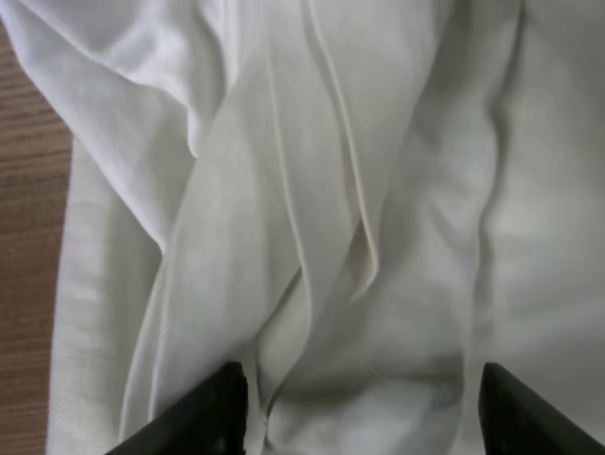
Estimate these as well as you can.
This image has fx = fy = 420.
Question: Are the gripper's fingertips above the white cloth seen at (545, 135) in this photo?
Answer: No

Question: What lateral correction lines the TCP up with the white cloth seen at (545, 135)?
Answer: 5.1 cm right

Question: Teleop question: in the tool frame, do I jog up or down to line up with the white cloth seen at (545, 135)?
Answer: Up

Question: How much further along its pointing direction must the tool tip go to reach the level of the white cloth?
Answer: Around 4.7 cm

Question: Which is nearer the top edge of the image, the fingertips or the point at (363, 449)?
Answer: The fingertips

